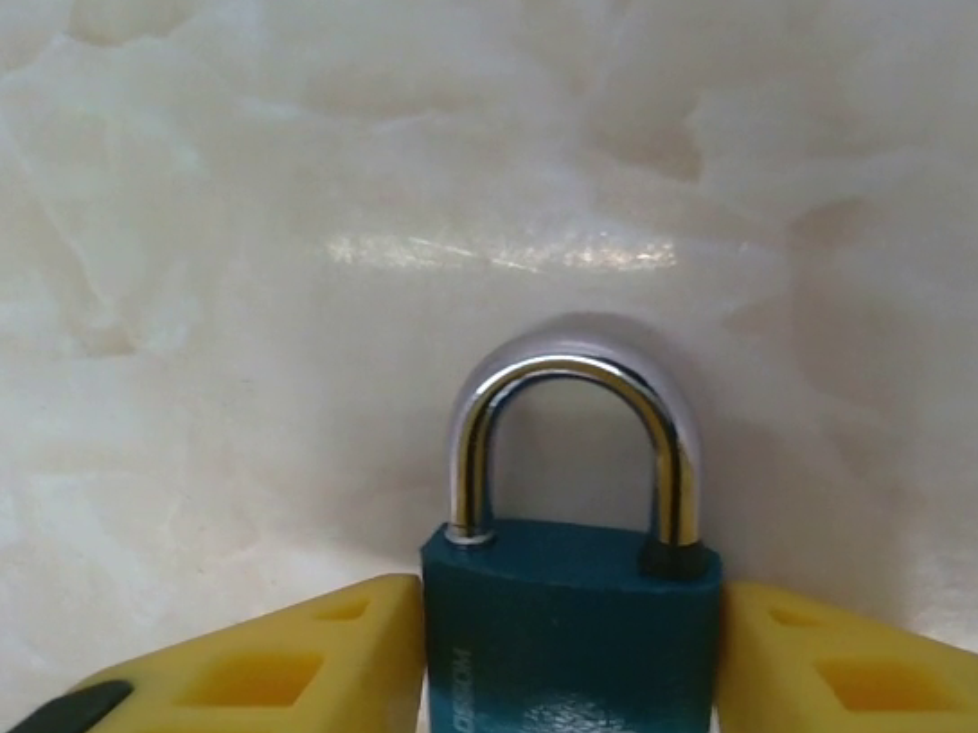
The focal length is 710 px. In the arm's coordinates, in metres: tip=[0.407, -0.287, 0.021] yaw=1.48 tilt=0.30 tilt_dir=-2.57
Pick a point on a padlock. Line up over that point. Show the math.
Padlock: pixel (572, 633)
Spot straight below the gripper: (569, 614)
Gap right in the image ~ 0.003 m
Gap up in the image ~ 0.004 m
Image right, in the arm's axes = (cos(yaw), sin(yaw)) = (cos(1.48), sin(1.48)) = (0.091, 0.996)
Image up, in the arm's axes = (-sin(yaw), cos(yaw)) = (-0.996, 0.091)
Move = gap right * image right + gap up * image up = 0.003 * (0.091, 0.996) + 0.004 * (-0.996, 0.091) = (-0.004, 0.003) m
Goal = tip + move = (0.407, -0.287) + (-0.004, 0.003) = (0.403, -0.284) m
Length of the move = sqrt((-0.004)**2 + 0.003**2) = 0.005 m
Lined up to begin with (within 0.02 m)? 0.005 < 0.02, so yes
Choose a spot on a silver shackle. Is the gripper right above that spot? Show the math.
Silver shackle: pixel (536, 358)
Spot straight below the gripper: (569, 614)
Gap right in the image ~ -0.004 m
Gap up in the image ~ 0.035 m
Image right, in the arm's axes = (cos(yaw), sin(yaw)) = (cos(1.48), sin(1.48)) = (0.091, 0.996)
Image up, in the arm's axes = (-sin(yaw), cos(yaw)) = (-0.996, 0.091)
Move = gap right * image right + gap up * image up = -0.004 * (0.091, 0.996) + 0.035 * (-0.996, 0.091) = (-0.035, -0.001) m
Goal = tip + move = (0.407, -0.287) + (-0.035, -0.001) = (0.372, -0.288) m
Length of the move = sqrt((-0.035)**2 + (-0.001)**2) = 0.035 m
Lined up (within 0.02 m)? 0.035 >= 0.02, so no
